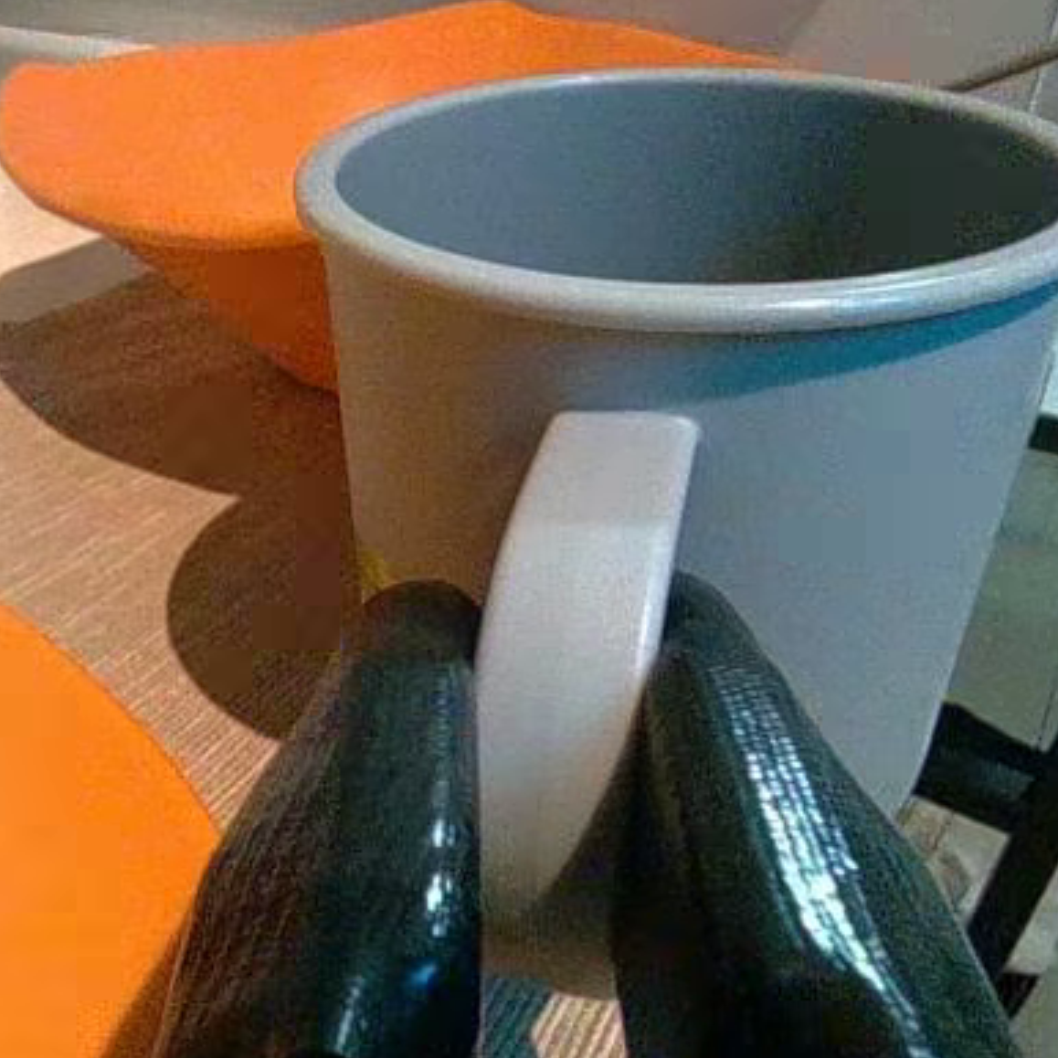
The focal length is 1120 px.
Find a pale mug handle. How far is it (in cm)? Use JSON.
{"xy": [587, 546], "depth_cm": 8.3}
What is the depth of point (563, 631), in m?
0.078
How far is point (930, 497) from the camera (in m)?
0.110
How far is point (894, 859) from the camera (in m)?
0.064
